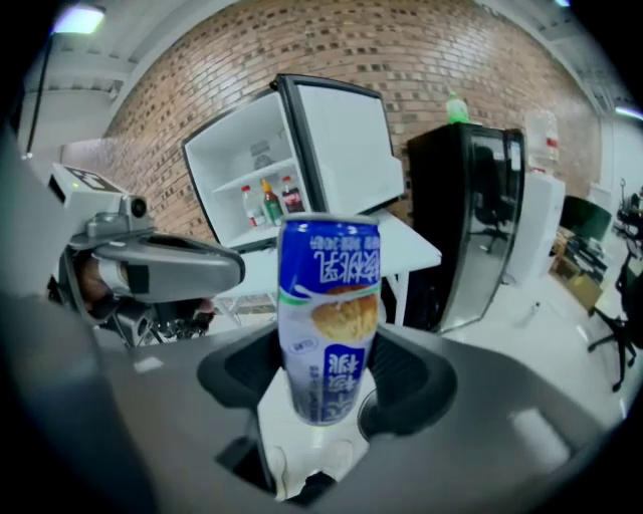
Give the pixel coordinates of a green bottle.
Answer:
[457, 107]

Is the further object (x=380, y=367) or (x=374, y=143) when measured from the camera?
(x=374, y=143)

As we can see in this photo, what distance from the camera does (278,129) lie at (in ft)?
1.621

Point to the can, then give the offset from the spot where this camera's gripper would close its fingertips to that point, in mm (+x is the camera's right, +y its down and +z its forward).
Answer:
(329,315), offset (9, -25, -43)

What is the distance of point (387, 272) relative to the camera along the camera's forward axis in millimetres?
286

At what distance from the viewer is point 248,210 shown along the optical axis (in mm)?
506

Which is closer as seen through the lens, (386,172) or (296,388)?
(296,388)

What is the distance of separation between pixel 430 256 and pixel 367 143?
42.3 cm

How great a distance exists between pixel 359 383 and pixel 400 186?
23.68 inches

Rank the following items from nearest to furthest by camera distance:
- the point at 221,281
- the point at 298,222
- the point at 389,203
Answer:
the point at 298,222
the point at 221,281
the point at 389,203

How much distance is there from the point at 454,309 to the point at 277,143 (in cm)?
111.7

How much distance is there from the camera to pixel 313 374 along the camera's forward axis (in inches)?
2.63

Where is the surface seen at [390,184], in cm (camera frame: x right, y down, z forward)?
(24.3, -24.6, 50.3)

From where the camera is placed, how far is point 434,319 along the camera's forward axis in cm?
62.7

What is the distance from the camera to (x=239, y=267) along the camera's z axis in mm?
97

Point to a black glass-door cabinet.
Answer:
(472, 221)

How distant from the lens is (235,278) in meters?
0.095

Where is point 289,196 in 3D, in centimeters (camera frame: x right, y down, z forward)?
(-11.4, -18.3, 48.1)

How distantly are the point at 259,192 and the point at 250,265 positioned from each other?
1.188 feet

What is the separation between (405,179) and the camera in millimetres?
723
